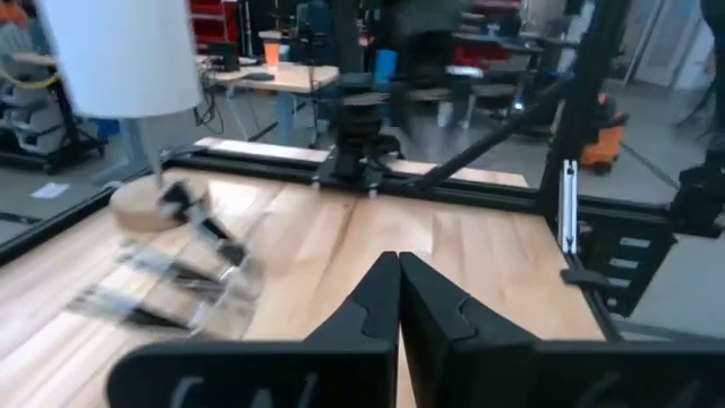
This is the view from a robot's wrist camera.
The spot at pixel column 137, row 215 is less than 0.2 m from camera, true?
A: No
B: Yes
A
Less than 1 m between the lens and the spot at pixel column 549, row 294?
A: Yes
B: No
A
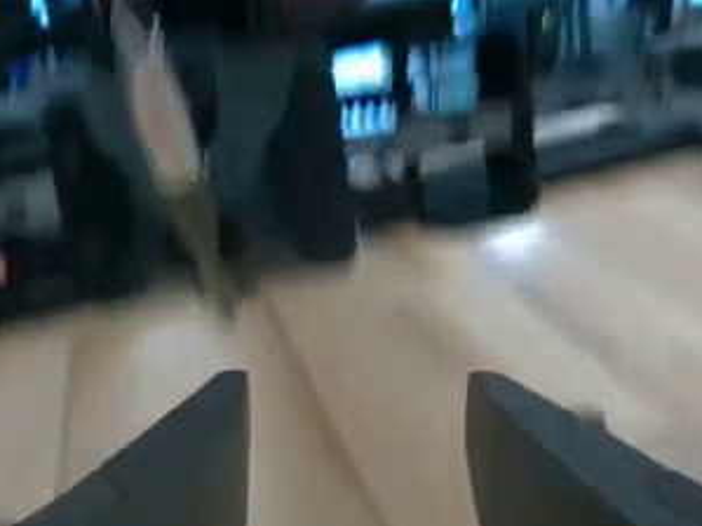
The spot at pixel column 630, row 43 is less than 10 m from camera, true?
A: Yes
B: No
A
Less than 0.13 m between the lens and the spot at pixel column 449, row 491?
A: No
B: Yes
A
